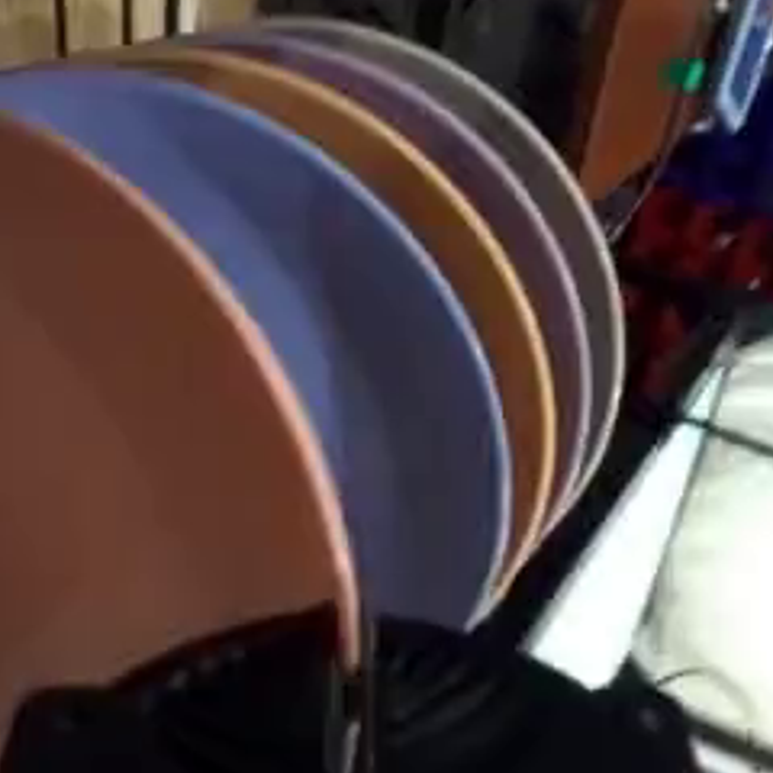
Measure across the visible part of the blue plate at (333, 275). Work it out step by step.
Real span ≈ 12.4 cm
Edge pixels: (113, 73), (499, 556)
Apparent span = √((499 - 113)² + (556 - 73)²) = 618 px
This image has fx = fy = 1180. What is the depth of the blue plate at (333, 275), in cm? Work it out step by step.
Depth = focal length · real span / apparent span = 1180 · 12.4 / 618 = 23.7 cm
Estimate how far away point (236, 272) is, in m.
0.248
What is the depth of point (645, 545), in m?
2.367
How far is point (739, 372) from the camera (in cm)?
256.3
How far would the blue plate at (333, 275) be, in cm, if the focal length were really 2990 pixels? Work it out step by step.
Depth = focal length · real span / apparent span = 2990 · 12.4 / 618 = 60.0 cm
